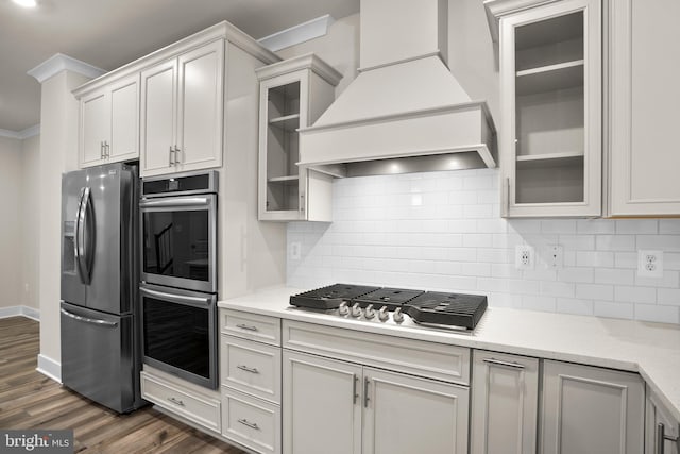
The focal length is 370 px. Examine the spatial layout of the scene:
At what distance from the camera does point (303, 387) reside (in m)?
1.98

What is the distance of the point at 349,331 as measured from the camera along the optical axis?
5.96 ft

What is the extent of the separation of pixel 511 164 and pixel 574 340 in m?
0.81

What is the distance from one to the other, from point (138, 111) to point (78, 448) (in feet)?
7.63

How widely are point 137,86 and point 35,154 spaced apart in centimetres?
402

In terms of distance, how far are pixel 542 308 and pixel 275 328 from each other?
146 centimetres

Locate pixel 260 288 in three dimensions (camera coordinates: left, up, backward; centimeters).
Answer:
(56, -44, -262)

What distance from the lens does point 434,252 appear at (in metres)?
2.30

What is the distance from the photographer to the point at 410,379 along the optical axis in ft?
5.46

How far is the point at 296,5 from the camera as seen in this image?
8.19ft

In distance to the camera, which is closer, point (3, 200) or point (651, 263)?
point (651, 263)

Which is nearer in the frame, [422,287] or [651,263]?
[651,263]

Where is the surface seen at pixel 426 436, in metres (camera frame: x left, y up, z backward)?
(-0.38, -0.93, -1.63)

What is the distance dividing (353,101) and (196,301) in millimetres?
1588

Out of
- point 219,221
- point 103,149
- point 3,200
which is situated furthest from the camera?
point 3,200

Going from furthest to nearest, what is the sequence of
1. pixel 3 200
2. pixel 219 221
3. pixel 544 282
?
pixel 3 200 → pixel 219 221 → pixel 544 282

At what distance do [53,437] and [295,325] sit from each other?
6.36ft

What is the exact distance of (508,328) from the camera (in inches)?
66.0

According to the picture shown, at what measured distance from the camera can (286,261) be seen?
9.46ft

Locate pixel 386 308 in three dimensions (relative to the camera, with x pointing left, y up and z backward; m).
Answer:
(-0.24, -0.42, -1.91)

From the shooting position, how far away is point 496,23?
72.7 inches

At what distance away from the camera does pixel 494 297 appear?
2115 millimetres

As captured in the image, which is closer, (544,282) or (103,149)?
(544,282)
